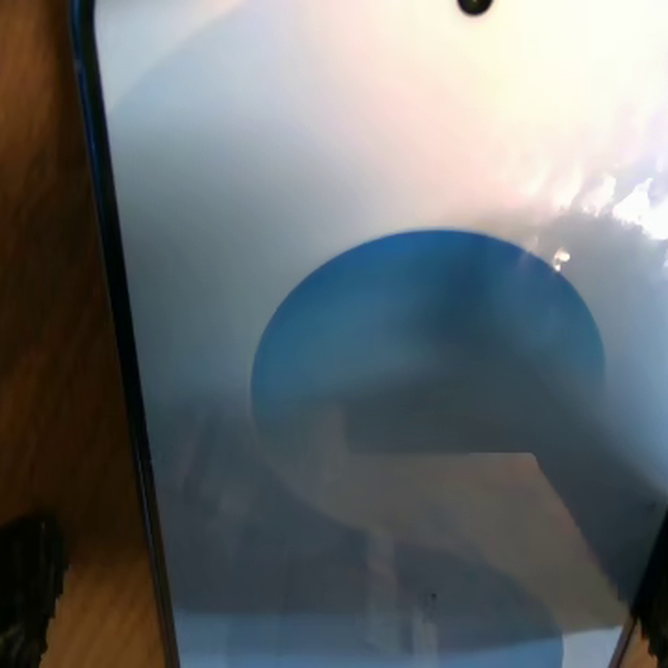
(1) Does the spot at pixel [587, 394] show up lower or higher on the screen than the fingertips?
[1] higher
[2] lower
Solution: [1] higher
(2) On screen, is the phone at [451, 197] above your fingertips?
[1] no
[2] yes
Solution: [2] yes
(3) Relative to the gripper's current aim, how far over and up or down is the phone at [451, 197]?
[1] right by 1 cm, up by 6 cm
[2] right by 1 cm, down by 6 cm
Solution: [1] right by 1 cm, up by 6 cm
